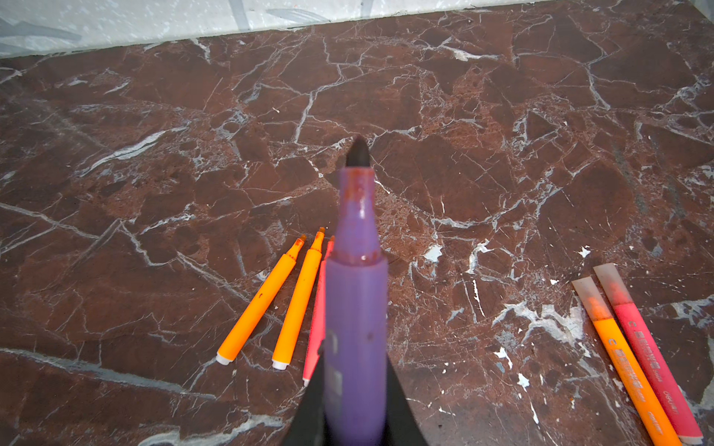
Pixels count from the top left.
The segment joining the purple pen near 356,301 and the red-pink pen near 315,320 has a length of 180 millimeters.
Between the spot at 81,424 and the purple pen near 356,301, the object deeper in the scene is the spot at 81,424.
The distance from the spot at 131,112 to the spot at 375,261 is 424 millimeters.
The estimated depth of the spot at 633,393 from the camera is 207 millimeters.
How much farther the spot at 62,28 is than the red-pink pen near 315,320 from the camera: 153 millimeters.
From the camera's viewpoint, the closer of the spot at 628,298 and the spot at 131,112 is the spot at 628,298.
